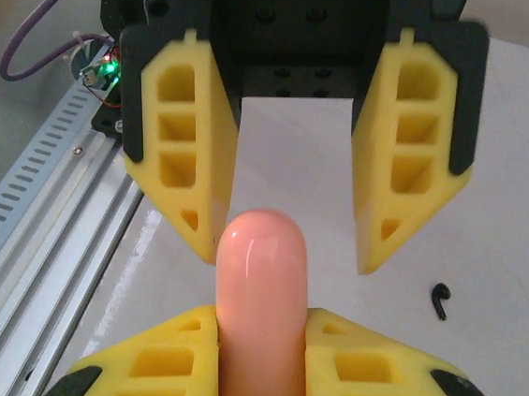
Tell me the distance between the camera and the pale pink case near (x=259, y=280). Report lengths in m. Return JSON. Answer: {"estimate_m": 0.075}
what's the in-plane offset to the pale pink case near (x=259, y=280) from the tool tip's line
Report lengths in m. Return JSON. Positive means right and up. Answer: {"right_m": -0.001, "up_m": 0.023}
